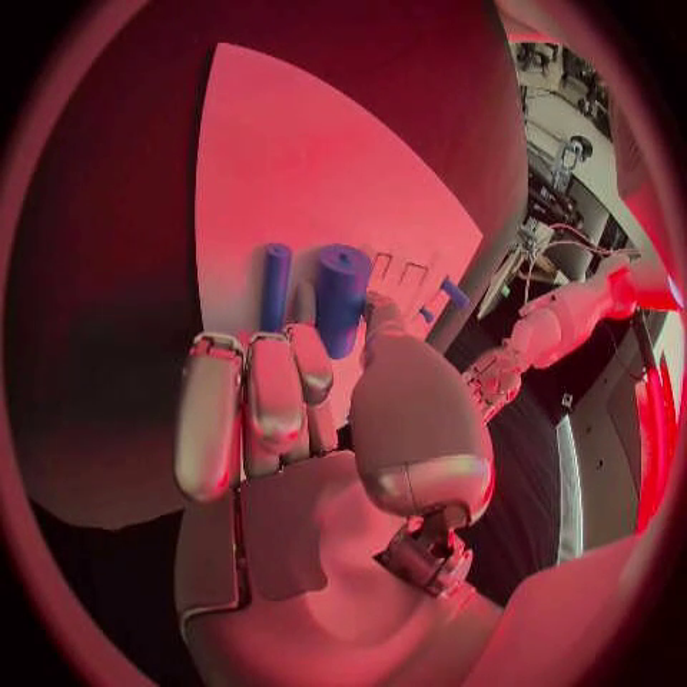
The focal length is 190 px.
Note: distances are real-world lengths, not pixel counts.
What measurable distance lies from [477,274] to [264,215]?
1.552 ft

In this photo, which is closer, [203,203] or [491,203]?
[203,203]

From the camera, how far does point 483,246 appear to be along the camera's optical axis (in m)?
0.303

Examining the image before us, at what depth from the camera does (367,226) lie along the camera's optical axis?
0.422ft

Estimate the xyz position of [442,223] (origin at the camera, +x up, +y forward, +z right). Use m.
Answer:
(0.104, 0.180, 0.114)

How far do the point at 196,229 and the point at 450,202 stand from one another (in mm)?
223

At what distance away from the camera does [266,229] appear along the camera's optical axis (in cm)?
9.1

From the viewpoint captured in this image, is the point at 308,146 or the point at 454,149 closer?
the point at 308,146

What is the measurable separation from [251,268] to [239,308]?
23 mm

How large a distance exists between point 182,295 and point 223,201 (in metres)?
0.046

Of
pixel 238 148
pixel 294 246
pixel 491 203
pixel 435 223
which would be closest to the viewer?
pixel 238 148

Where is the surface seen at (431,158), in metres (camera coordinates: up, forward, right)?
(0.121, 0.120, 0.076)

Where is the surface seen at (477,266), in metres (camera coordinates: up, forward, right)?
(0.131, 0.345, 0.301)

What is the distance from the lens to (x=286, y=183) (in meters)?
0.083

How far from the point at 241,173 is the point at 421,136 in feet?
0.412

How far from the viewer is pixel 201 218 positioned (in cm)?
6.8

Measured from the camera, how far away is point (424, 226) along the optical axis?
0.165 metres

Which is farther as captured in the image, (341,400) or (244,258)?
(341,400)

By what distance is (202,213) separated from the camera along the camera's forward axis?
67 millimetres

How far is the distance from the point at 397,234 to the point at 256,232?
4.49 inches

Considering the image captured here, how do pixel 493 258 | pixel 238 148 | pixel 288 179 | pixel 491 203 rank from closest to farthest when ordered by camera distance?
pixel 238 148 → pixel 288 179 → pixel 491 203 → pixel 493 258

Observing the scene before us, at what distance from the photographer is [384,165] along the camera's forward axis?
0.105m

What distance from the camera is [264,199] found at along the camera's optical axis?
0.081m
